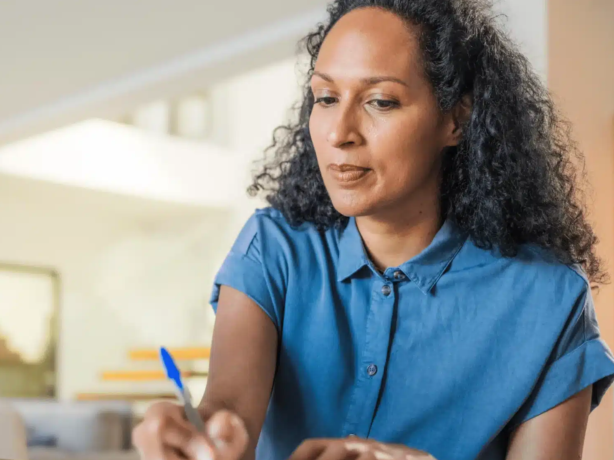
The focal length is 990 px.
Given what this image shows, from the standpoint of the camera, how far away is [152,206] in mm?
9432

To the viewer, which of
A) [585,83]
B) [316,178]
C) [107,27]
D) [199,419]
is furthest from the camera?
[107,27]

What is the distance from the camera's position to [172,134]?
10.3m

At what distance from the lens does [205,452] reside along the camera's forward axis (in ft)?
2.31

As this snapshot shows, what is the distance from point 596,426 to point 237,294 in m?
2.71

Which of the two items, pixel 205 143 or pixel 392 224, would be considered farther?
pixel 205 143

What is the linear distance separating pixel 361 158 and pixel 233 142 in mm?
9081

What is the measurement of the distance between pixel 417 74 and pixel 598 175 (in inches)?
108

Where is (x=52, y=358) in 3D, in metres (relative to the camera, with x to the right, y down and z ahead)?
(-2.44, 1.24, 9.38)

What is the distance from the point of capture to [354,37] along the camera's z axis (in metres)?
1.24

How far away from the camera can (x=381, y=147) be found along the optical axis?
1208 mm

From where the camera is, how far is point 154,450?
2.35 feet

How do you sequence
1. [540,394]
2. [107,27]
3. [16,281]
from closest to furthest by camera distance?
[540,394] < [107,27] < [16,281]

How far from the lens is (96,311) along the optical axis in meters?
9.78

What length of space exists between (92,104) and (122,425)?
2167 mm

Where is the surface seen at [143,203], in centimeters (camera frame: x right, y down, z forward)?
(-154, -25, 922)

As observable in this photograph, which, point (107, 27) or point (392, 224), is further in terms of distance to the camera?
point (107, 27)

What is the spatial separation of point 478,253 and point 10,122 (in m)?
5.76

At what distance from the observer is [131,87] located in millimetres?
5764

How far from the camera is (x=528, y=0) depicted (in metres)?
3.75

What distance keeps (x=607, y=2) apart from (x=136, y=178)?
5.59m

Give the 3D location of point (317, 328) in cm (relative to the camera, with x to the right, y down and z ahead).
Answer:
(1, 12, 123)

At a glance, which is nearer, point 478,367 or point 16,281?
point 478,367
